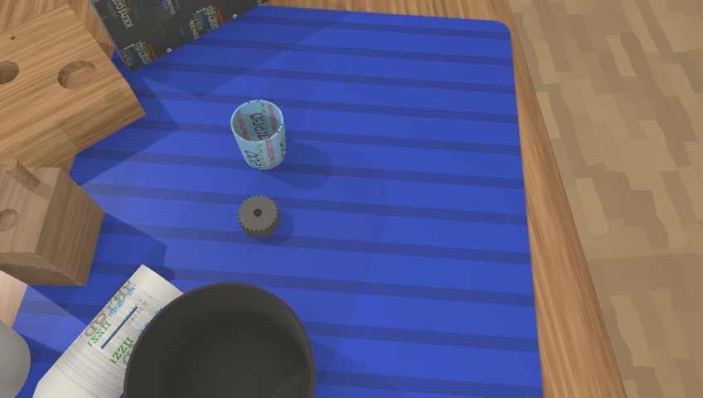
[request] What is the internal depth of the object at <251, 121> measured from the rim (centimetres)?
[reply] 4.7
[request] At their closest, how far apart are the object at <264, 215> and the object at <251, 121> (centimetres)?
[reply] 3.3
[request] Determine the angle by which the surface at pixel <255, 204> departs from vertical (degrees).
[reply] 89
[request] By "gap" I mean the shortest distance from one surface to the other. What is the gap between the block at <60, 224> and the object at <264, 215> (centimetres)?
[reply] 12.2
